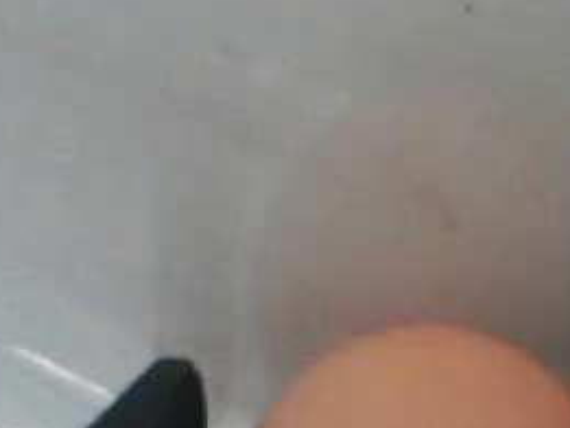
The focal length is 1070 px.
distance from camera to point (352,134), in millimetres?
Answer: I'd say 102 mm.
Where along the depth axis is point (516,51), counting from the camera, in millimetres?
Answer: I'd say 93 mm.
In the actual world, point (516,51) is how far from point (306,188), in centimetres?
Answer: Somewhere around 2.5 cm.
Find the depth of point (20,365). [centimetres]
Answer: 12.4 cm.
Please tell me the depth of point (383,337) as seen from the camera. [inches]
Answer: The camera is 4.3 in from point (383,337).
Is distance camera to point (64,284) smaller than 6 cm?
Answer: no
